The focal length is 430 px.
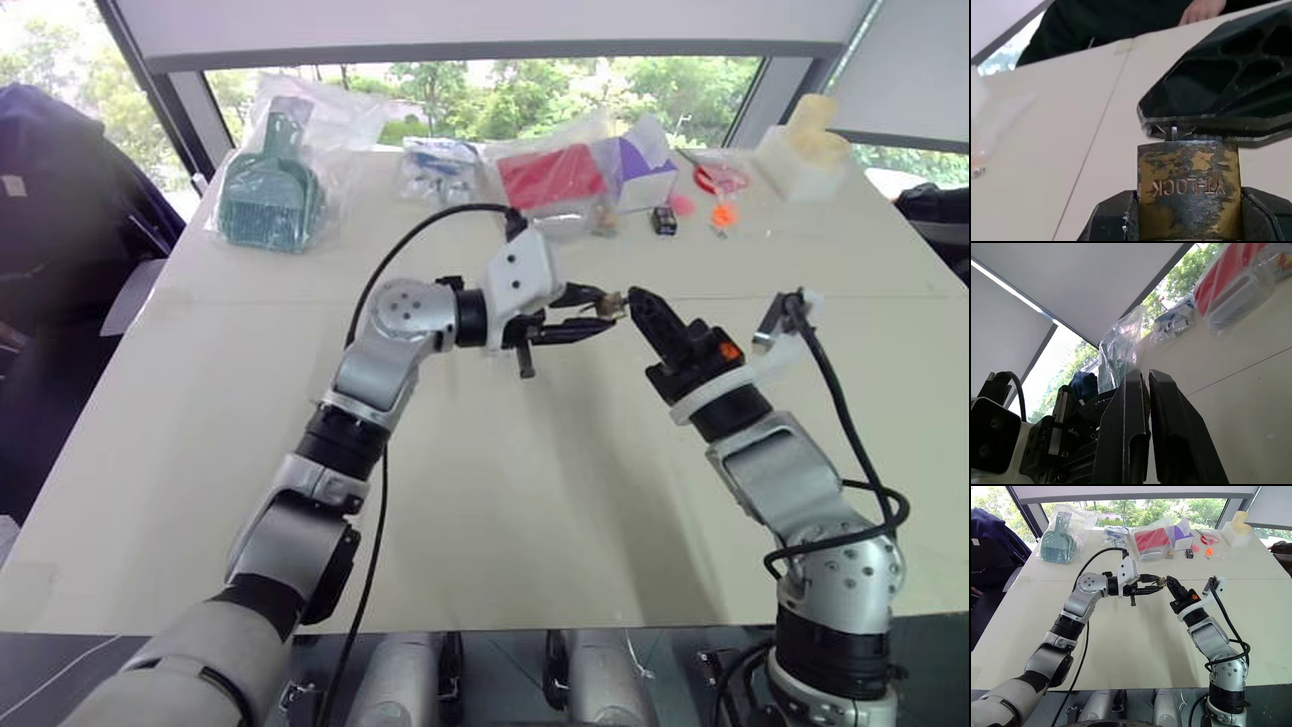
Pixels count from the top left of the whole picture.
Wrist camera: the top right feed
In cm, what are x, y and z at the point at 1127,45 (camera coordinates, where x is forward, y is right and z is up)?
(67.3, -0.5, 11.3)

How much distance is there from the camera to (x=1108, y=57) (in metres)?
0.645

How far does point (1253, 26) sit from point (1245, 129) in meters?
0.023

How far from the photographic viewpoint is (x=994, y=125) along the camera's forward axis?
545 mm

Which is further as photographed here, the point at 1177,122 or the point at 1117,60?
the point at 1117,60

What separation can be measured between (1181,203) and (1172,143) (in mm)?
14

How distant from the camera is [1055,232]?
0.325 meters

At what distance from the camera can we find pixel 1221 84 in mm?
98

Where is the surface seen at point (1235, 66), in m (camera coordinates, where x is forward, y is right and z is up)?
(0.098, 0.023, 0.012)

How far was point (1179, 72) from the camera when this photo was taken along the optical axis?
104 millimetres

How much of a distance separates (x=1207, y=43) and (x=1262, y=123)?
0.022 metres

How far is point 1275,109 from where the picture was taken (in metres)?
0.095

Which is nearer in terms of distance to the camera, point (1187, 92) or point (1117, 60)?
point (1187, 92)

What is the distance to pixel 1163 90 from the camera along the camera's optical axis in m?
0.103

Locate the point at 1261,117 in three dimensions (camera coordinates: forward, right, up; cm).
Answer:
(9.6, 2.9, 0.0)

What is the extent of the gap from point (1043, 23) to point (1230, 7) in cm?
43.0

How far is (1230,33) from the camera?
100 mm

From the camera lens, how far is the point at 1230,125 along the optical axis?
3.89 inches

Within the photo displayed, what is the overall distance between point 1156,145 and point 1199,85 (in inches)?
0.68
